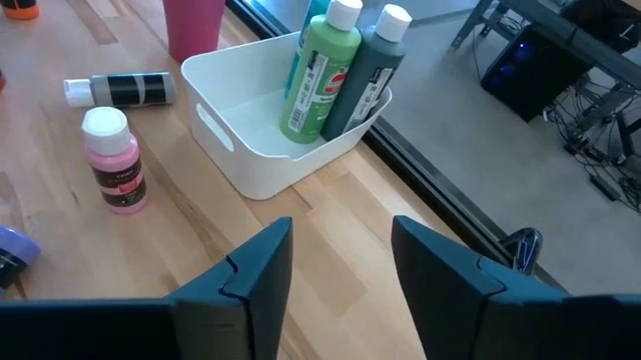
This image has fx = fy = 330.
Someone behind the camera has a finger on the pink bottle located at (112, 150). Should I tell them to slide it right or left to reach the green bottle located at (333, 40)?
Right

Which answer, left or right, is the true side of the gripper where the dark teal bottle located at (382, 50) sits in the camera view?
Right

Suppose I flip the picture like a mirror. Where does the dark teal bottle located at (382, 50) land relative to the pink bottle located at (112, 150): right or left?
Left

